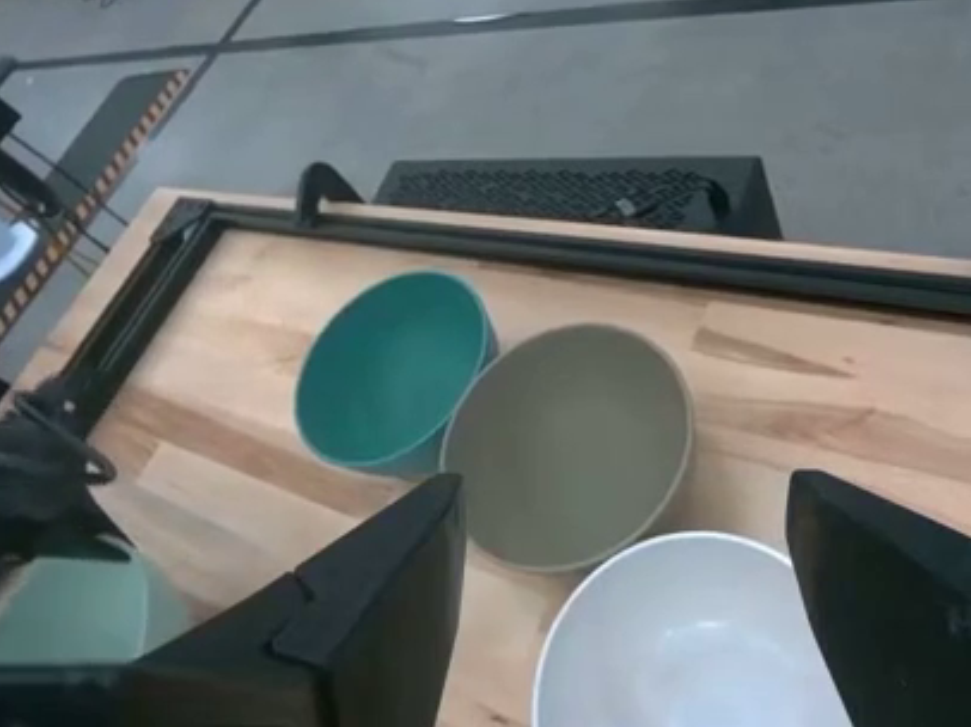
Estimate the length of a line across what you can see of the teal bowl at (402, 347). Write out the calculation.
Real size: about 14.9 cm
Edge pixels: (344, 468), (442, 273)
Size in the image = sqrt((442 - 344)^2 + (468 - 273)^2) = 218 px
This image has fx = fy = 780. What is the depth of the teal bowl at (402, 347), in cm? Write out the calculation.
Depth = focal length * real size / size in the image = 780 * 14.9 / 218 = 53.3 cm
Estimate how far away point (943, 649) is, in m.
0.071
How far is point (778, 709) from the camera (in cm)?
37.1
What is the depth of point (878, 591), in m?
0.082
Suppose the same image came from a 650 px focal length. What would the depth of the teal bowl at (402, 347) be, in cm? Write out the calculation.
Depth = focal length * real size / size in the image = 650 * 14.9 / 218 = 44.4 cm
